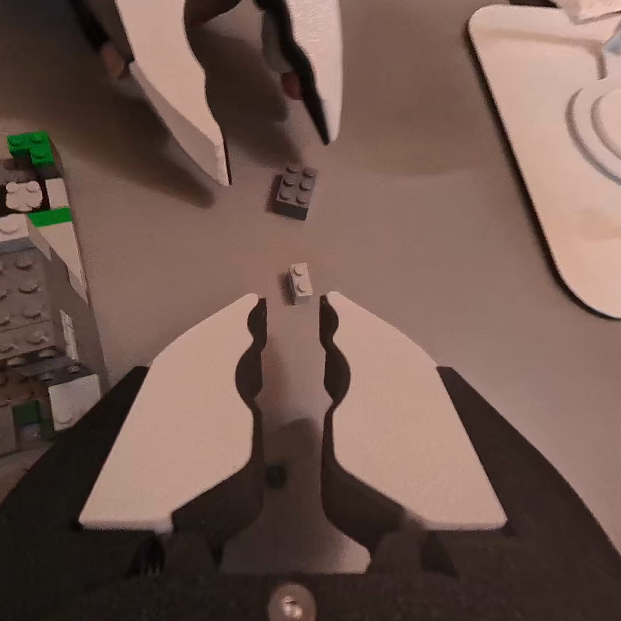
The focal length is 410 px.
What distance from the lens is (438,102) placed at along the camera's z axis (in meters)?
0.250

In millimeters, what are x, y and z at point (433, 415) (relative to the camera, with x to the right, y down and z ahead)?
(25, 22, 82)

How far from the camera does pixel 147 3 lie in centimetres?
14.7

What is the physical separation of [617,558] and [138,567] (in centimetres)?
6.9

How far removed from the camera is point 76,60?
21.7cm

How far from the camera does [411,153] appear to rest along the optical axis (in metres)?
0.230

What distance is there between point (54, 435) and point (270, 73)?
0.215 m

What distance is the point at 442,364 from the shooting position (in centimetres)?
18.5

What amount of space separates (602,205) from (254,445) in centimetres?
24.7

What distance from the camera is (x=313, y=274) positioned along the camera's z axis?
0.629ft

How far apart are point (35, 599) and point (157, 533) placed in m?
0.016

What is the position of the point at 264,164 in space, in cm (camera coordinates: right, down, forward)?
(-2.4, -7.5, 21.1)

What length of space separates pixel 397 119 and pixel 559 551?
23.0cm

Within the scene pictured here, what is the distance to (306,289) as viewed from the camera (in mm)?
177

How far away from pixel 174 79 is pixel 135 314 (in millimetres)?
94

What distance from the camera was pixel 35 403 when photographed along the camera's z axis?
0.144m

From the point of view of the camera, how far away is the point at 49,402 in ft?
0.483

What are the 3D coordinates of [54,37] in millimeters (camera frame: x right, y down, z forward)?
(-140, -147, 220)
